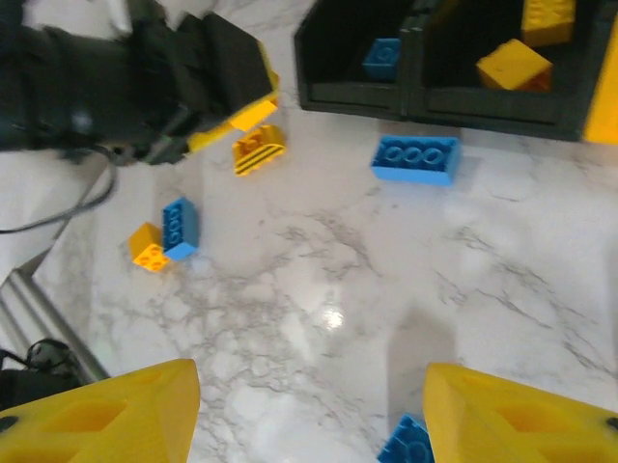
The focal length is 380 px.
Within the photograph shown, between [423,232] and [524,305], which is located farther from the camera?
[423,232]

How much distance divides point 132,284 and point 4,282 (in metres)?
0.326

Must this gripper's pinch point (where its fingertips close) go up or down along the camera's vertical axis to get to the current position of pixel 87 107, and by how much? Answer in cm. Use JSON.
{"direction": "up", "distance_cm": 9.6}

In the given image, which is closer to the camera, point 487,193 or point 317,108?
point 487,193

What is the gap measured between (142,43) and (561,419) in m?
0.229

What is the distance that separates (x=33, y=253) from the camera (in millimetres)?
620

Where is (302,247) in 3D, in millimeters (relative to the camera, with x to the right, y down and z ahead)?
(-5, 11, 339)

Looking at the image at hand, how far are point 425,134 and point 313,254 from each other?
0.463ft

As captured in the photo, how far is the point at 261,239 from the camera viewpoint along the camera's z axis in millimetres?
368

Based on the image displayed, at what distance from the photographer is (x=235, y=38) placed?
22.5 cm

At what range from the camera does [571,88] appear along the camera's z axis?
0.893 feet

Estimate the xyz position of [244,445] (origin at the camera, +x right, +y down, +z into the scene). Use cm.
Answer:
(-4.9, 16.0, 28.7)

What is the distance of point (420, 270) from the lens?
0.909 ft

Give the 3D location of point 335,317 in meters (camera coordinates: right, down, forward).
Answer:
(0.021, 0.064, 0.295)

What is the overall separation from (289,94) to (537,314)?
0.343 metres

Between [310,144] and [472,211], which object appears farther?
[310,144]

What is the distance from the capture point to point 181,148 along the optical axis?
9.16 inches

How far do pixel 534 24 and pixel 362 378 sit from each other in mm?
296

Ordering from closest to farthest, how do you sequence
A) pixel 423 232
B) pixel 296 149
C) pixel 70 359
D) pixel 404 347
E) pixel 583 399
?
1. pixel 583 399
2. pixel 404 347
3. pixel 423 232
4. pixel 296 149
5. pixel 70 359

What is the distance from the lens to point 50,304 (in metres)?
0.510

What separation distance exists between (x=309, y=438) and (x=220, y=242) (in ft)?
0.683

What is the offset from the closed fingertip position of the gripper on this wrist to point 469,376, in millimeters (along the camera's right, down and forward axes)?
(34, -5, -11)

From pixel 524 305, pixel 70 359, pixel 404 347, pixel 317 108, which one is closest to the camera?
pixel 524 305

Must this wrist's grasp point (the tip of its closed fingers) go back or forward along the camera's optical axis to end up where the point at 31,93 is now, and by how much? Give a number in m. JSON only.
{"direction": "forward", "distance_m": 0.070}

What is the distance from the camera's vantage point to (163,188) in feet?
1.607

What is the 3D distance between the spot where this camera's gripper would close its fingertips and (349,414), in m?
0.189

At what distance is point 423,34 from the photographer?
0.268 meters
